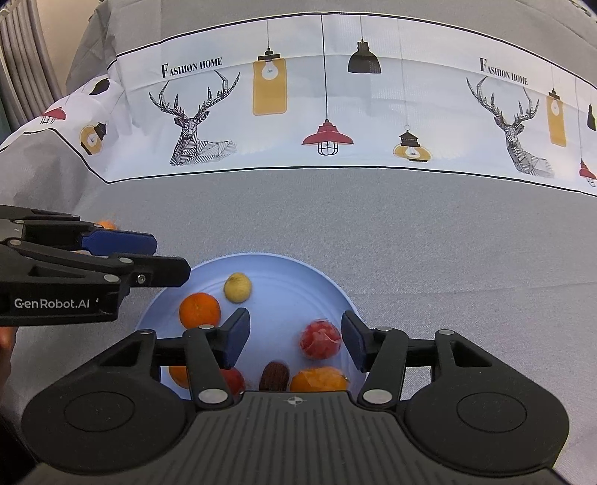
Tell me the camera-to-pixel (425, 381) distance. 18.6 cm
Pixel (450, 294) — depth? 24.4 cm
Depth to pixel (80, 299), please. 8.6 cm
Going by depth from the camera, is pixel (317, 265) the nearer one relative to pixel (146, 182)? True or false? true
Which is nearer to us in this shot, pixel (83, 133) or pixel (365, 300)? pixel (365, 300)
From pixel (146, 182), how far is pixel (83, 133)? 17.8 cm
